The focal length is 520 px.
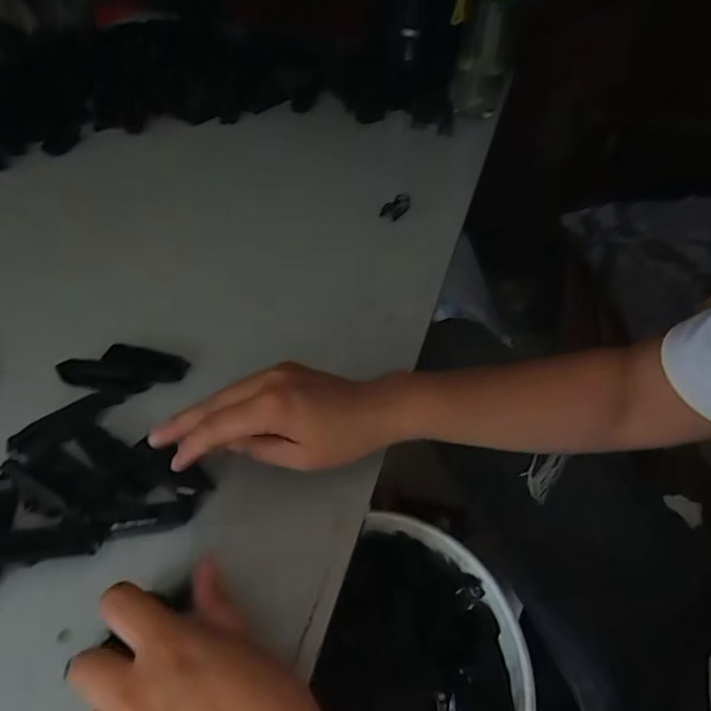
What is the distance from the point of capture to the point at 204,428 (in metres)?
0.307

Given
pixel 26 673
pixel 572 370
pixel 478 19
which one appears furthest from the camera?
pixel 478 19

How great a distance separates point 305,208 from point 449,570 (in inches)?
21.60

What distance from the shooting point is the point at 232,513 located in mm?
333

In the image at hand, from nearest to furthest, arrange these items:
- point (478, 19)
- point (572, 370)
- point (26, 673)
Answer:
point (26, 673)
point (572, 370)
point (478, 19)

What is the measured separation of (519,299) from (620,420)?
2.764ft

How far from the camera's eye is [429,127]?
0.762 meters

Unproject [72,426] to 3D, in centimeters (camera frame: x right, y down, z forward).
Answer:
(-20.2, 5.1, 37.0)

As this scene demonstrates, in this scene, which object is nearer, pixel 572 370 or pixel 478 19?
pixel 572 370

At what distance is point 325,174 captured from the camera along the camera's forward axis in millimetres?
763

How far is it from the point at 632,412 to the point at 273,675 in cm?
28.5

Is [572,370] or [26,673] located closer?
[26,673]

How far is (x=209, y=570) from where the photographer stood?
281 millimetres

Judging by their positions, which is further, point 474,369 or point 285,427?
point 474,369

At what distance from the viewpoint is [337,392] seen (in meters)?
0.321

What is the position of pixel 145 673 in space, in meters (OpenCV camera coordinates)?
(-0.090, 0.136, 0.222)

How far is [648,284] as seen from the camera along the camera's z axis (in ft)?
2.645

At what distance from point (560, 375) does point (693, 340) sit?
0.080 m

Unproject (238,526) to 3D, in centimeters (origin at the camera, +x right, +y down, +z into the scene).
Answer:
(-7.4, 10.8, 32.8)

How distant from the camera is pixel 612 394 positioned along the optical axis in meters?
0.358

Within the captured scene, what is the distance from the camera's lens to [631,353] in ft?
1.149

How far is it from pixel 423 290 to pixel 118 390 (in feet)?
2.187

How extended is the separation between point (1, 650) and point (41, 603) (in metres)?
0.027
